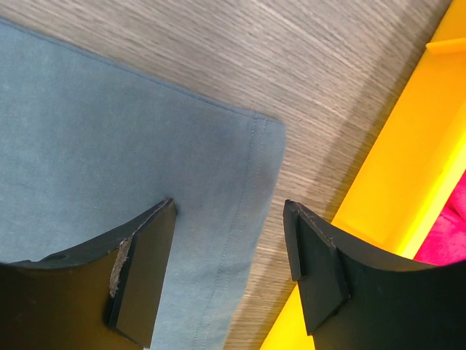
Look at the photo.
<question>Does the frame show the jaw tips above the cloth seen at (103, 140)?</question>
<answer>No.</answer>
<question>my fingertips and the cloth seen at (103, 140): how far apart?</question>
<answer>2.7 inches.</answer>
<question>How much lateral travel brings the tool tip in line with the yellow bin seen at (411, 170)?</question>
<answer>Looks like 4.0 inches to the right.</answer>
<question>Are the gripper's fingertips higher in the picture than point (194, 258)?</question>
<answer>Yes.</answer>
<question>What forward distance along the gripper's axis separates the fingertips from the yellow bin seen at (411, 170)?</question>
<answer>The yellow bin seen at (411, 170): 0.8 inches.</answer>
